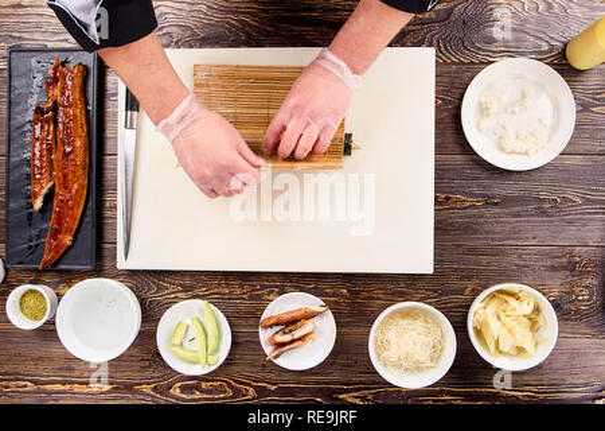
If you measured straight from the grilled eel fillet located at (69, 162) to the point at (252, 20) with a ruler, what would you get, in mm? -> Around 385mm, point to point.
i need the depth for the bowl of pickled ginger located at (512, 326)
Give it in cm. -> 105.8cm or so.
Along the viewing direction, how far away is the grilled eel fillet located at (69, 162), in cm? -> Somewhere near 111.5cm.
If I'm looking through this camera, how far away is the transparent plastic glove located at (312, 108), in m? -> The transparent plastic glove located at (312, 108) sits about 1.010m away.
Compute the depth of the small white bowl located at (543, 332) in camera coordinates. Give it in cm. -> The depth is 106.5cm.
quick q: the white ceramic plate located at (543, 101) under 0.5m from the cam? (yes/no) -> no
